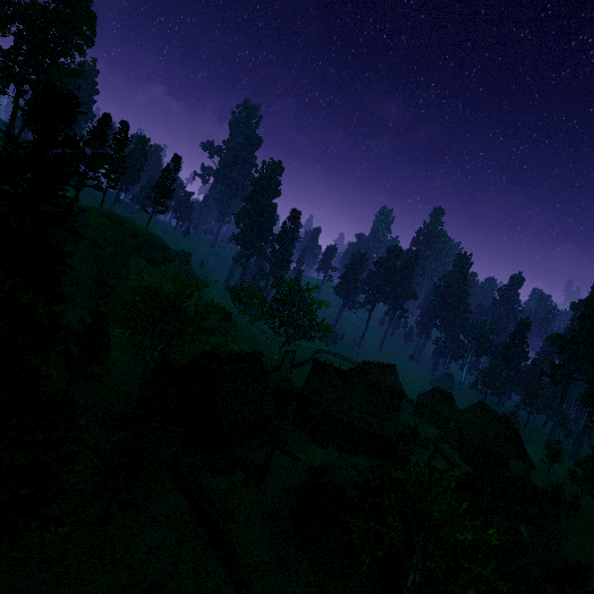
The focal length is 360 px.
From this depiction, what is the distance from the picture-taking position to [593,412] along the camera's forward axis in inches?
2742

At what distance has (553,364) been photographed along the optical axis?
7471cm

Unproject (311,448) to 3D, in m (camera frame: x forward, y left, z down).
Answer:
(41.06, -1.55, 16.76)

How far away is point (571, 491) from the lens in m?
57.9

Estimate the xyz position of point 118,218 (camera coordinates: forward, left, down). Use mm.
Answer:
(64718, 31715, -14135)

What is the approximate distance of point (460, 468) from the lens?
52.2 meters

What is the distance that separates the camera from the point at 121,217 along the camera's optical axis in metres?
68.5

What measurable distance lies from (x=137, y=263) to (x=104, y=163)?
1852 centimetres

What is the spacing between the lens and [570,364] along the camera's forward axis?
75351mm

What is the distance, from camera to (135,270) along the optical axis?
215 feet

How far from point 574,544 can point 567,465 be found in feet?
115

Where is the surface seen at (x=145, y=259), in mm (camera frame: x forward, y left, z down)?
(67501, 27987, -7185)

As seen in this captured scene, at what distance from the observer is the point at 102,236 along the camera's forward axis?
2357 inches

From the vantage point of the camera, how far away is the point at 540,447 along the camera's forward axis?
7473 cm
